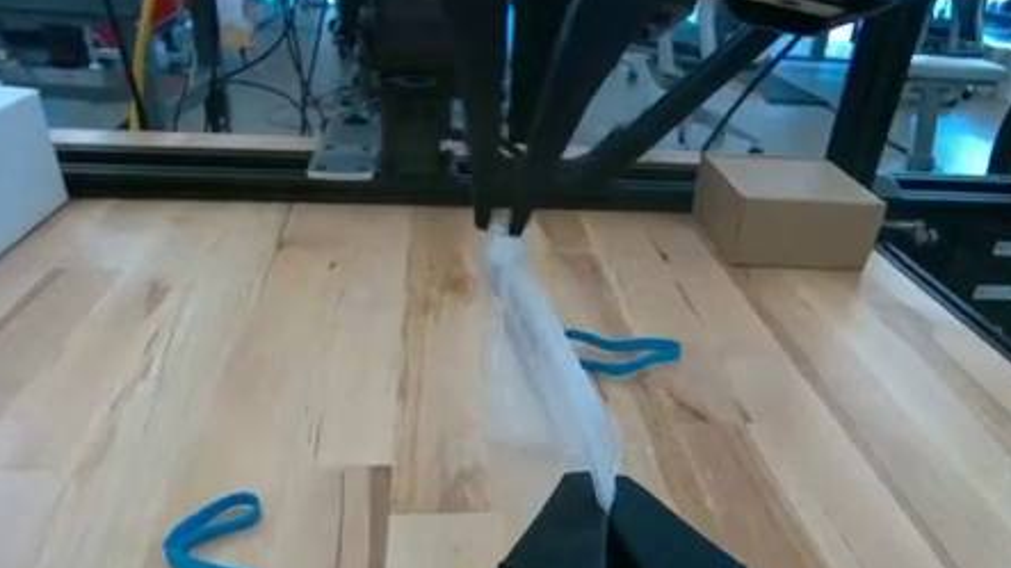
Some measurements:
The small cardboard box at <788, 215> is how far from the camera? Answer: 51.8 cm.
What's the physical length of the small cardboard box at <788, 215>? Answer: 13.7 cm.
